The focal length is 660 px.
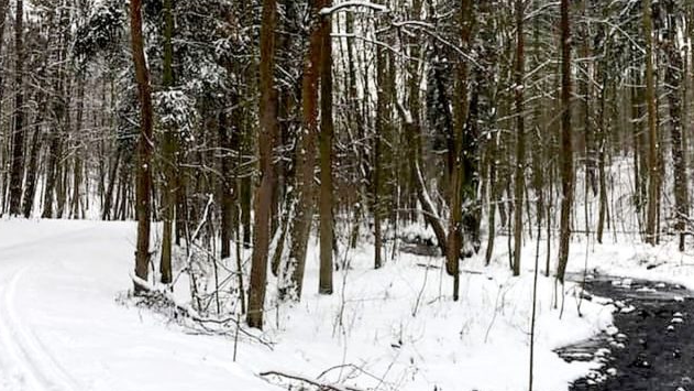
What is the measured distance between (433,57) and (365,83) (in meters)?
2.79

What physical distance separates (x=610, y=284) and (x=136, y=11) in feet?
43.8

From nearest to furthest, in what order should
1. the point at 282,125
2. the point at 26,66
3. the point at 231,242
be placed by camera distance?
the point at 282,125 → the point at 231,242 → the point at 26,66

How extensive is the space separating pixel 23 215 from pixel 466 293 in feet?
80.5

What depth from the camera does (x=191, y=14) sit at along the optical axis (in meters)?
15.7

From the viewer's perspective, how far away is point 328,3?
38.8 feet

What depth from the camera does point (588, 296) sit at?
1421cm

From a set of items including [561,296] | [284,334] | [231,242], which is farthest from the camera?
[231,242]

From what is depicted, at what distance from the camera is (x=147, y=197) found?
12.1 meters

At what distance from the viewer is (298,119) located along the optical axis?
16.1 metres

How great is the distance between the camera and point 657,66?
22836mm

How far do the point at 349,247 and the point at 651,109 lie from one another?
980cm

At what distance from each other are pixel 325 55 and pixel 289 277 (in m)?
4.33

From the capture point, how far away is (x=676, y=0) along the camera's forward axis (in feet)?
83.3

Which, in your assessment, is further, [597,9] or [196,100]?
[597,9]

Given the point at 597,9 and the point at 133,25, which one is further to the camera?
the point at 597,9

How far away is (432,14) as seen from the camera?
16.4 m

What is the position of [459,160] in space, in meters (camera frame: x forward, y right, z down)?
(12.67, 2.16, -0.68)

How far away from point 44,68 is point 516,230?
831 inches

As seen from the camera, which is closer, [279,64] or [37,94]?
[279,64]

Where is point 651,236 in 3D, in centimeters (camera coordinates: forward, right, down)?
(2104, 981, 131)

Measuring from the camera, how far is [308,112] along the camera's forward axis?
11.3 meters

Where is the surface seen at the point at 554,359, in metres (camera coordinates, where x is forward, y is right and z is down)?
(10.75, 3.37, 2.65)
